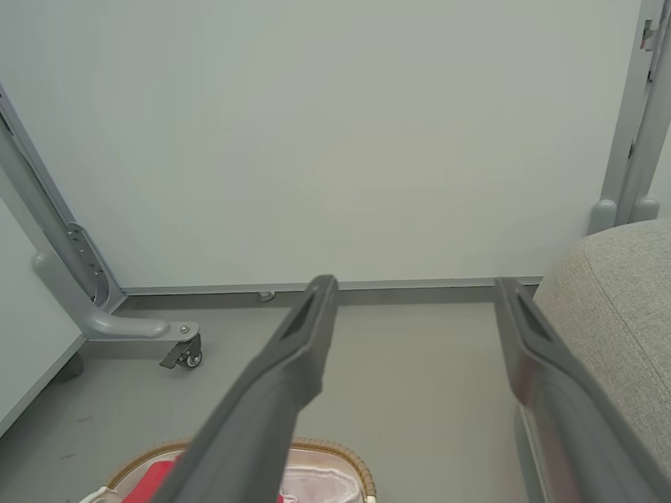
Distance between the surface at (303, 156) and the surface at (158, 76) please
About 24.0 cm, straight-line.
I need to know which is nearer the camera, the surface at (197, 318) or the surface at (227, 415).
That would be the surface at (227, 415).
Let me know the depth of the surface at (303, 156).
Roughly 66.6 cm from the viewpoint.
how far the surface at (8, 461) from the surface at (471, 262)
It's about 84.5 cm.
Quick check: how far is the surface at (227, 415) from the surface at (363, 63)?
Straight line: 58.1 cm.
Depth check: which is nearer the camera, the surface at (363, 63) or the surface at (8, 461)?
The surface at (363, 63) is closer to the camera.
Distance from camera to the surface at (471, 262): does it exceed 200 cm? Answer yes or no.
no
distance from camera to the surface at (158, 76)?
Roughly 63.7 cm from the viewpoint.
